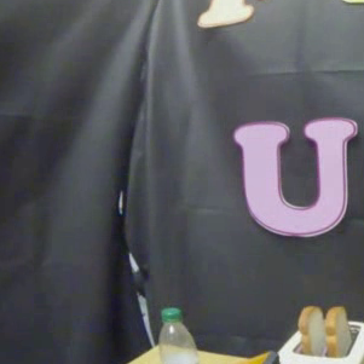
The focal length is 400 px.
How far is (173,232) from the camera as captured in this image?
105.3 cm

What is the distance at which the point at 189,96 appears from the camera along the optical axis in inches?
42.78

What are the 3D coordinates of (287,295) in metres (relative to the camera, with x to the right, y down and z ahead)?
(0.237, 0.310, 0.888)

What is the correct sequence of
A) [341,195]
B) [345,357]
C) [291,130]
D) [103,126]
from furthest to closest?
[103,126] → [291,130] → [341,195] → [345,357]

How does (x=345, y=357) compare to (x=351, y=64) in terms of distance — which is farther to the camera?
(x=351, y=64)

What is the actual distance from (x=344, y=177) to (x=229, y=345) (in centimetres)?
58.0

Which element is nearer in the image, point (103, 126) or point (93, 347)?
point (93, 347)

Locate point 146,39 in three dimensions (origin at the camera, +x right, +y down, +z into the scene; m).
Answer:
(-0.158, -0.499, 1.201)

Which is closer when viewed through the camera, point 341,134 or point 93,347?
point 341,134

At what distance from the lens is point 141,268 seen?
1.098 meters

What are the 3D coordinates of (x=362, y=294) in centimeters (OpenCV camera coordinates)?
(39.0, 29.6, 79.0)

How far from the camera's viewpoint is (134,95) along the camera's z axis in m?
1.177

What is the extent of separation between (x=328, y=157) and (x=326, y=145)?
3.3 centimetres

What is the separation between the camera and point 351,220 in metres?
0.816

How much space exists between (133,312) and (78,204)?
1.206 ft

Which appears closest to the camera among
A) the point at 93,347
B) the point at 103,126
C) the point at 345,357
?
the point at 345,357

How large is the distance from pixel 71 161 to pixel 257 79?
1.809 feet

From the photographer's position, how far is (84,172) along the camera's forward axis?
1085mm

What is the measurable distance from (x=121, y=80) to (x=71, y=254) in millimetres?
559

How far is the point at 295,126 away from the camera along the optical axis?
0.908m

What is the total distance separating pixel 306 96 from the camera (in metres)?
0.901

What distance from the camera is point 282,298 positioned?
0.894 m

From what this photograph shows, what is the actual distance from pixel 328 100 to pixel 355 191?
0.845 ft
